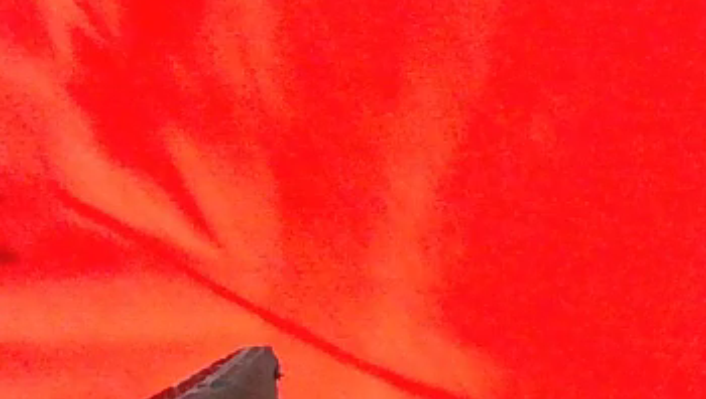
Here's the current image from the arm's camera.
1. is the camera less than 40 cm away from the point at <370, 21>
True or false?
true
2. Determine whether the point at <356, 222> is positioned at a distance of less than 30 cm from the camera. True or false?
true
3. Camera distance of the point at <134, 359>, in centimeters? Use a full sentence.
The point at <134, 359> has a depth from the camera of 24.5 cm.
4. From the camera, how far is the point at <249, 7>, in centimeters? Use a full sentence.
The distance between the lens and the point at <249, 7> is 21.5 cm.
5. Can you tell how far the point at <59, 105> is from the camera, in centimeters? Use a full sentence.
The point at <59, 105> has a depth from the camera of 23.6 cm.
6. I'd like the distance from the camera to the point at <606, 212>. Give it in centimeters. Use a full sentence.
The point at <606, 212> has a depth from the camera of 19.0 cm.
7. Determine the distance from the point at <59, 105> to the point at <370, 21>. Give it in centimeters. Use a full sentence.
Going straight from the point at <59, 105> to the point at <370, 21> covers 8.3 cm.
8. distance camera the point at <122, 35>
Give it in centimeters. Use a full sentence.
From the lens, the point at <122, 35> is about 22.7 cm away.
